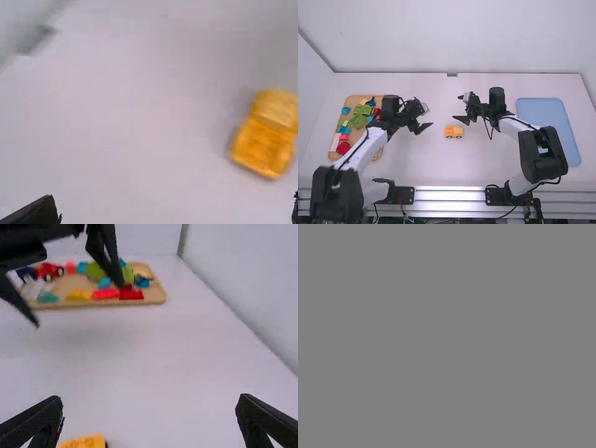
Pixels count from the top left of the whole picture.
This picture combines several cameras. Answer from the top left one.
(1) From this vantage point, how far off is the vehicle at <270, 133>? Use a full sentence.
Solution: From the lens, the vehicle at <270, 133> is about 25.2 cm away.
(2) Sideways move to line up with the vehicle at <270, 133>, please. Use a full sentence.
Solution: I need to move sideways to line up with the vehicle at <270, 133>, and the move is 10.0 cm right.
